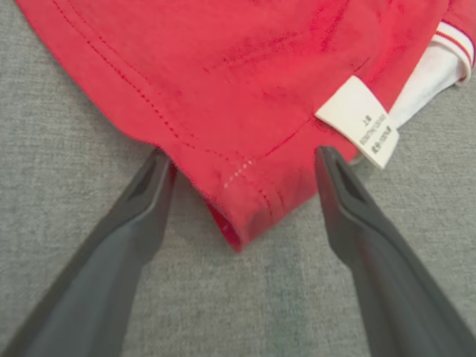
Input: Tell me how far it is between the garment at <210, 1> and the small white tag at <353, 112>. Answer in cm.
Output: 7.3 cm
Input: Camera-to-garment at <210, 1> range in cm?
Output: 14.4 cm
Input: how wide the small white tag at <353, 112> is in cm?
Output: 3.0 cm
